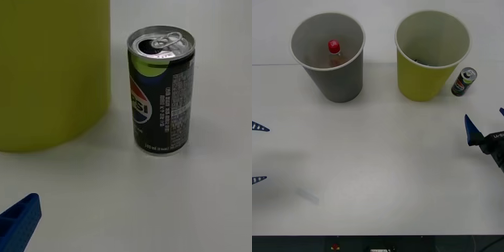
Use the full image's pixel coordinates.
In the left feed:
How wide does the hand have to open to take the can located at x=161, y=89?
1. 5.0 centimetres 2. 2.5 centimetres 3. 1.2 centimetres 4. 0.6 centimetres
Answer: 1. 5.0 centimetres
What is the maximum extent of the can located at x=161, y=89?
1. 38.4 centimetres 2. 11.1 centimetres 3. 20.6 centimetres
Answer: 2. 11.1 centimetres
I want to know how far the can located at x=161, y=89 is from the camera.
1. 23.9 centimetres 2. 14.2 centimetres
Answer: 1. 23.9 centimetres
